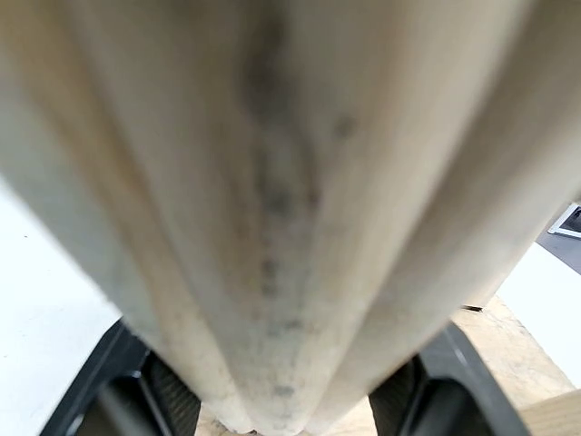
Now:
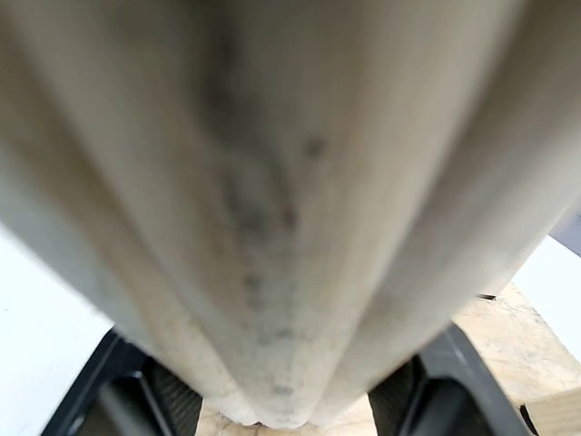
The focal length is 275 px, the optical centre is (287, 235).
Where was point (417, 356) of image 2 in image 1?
on the gripper
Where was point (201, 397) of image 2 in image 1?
on the gripper
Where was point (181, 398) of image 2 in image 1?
on the gripper
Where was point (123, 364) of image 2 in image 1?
on the gripper
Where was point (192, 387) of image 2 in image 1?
on the gripper
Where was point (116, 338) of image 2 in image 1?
on the gripper
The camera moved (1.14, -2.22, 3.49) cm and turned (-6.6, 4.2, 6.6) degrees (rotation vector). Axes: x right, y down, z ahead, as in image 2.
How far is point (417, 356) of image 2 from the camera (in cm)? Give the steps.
In image 1: it moves with the camera, so can't triangulate
Depth ≈ 5.6 cm
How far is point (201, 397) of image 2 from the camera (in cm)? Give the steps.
In image 1: it moves with the camera, so can't triangulate
Depth ≈ 7.4 cm
